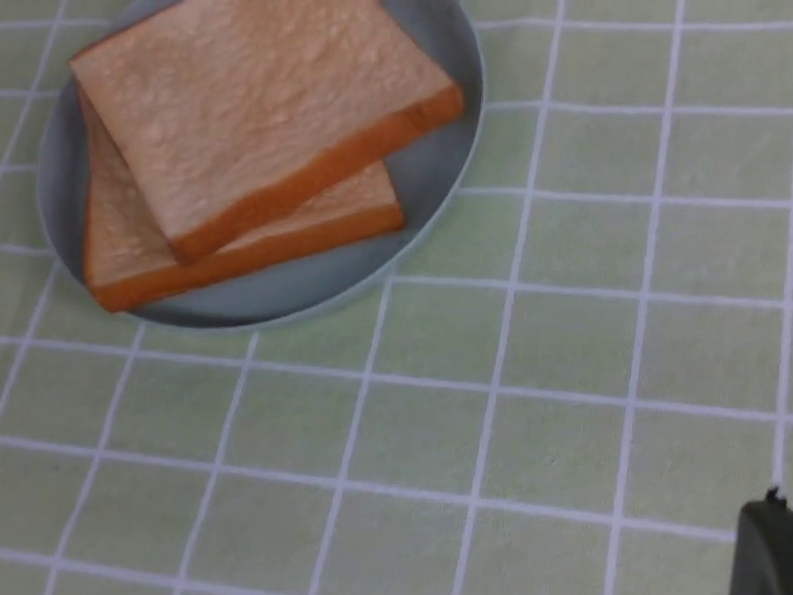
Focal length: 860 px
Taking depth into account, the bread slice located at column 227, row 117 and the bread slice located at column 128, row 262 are 2.5 inches apart.
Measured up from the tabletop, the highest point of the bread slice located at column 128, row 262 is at 1.4 inches.
